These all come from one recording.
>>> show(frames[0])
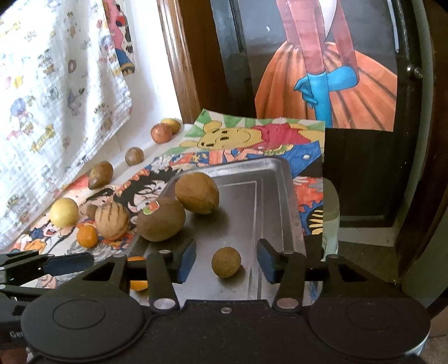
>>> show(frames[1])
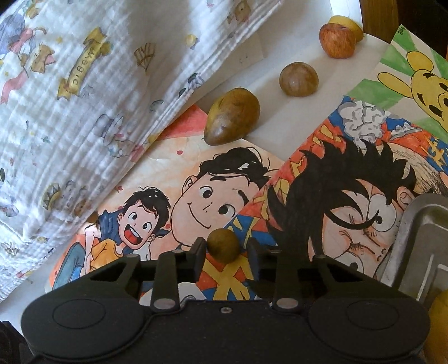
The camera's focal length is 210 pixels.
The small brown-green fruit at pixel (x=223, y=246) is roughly 0.029 m across.
